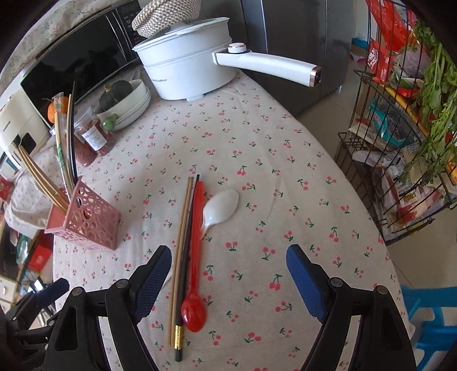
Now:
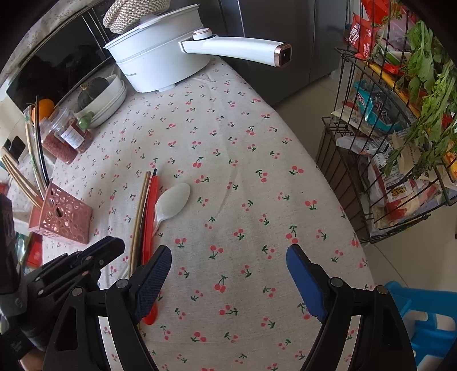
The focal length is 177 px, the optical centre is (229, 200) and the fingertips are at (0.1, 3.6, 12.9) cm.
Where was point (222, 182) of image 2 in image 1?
[268, 189]
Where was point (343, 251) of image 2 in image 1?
[372, 247]
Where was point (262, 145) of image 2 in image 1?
[300, 157]
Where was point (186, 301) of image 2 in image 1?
[239, 302]
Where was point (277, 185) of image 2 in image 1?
[317, 193]
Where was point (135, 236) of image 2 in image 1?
[180, 241]
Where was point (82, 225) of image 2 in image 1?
[110, 229]
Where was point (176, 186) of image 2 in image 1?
[224, 192]
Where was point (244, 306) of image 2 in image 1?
[298, 301]
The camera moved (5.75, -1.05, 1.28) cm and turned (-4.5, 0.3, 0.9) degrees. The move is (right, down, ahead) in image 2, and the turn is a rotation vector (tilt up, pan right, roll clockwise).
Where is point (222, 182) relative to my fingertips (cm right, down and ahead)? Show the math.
Match in image 1: (268, 189)
Lens distortion: small
Corrected for the turn = (268, 189) rotated by (4.5, -0.3, -0.9) degrees = (267, 174)
Shift in x = 267 - 222 = 45 px
Pixels from centre = 267 - 229 = 38 px
Depth = (focal length × move right - pixels from centre × move ahead) / shift = (177 × 5.75 - 38 × 1.28) / 45 = (1017.75 - 48.64) / 45 = 969.11 / 45 = 21.5 cm
Right of the camera ≈ -1.0 cm
Down from the camera ≈ -2.3 cm
From the fingertips = (right, down, depth) - fingertips = (-1.0, -2.3, 21.5) - (0.1, 3.6, 12.9) = (-1.1, -5.9, 8.6) cm
Between the fingers? no
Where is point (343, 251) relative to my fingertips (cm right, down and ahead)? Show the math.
Match in image 1: (372, 247)
Lens distortion: too large to triangulate
Depth by eye ≈ 15.0 cm
Right of the camera ≈ 11.8 cm
Down from the camera ≈ 5.3 cm
From the fingertips = (right, down, depth) - fingertips = (11.8, 5.3, 15.0) - (0.1, 3.6, 12.9) = (11.7, 1.7, 2.1) cm
Between the fingers? no
